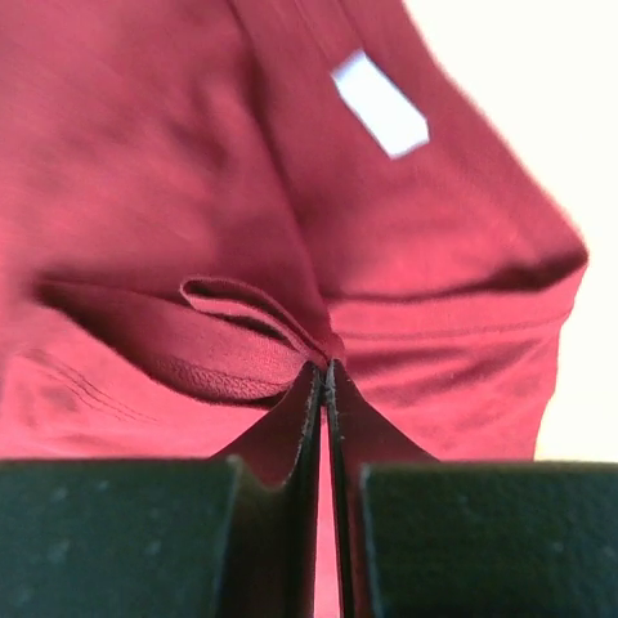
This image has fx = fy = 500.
What's the physical length of the small white label? I need it in cm.
Answer:
3.3 centimetres
Measure the width of the small white label from the image. I need it in cm.
Answer:
1.4 centimetres
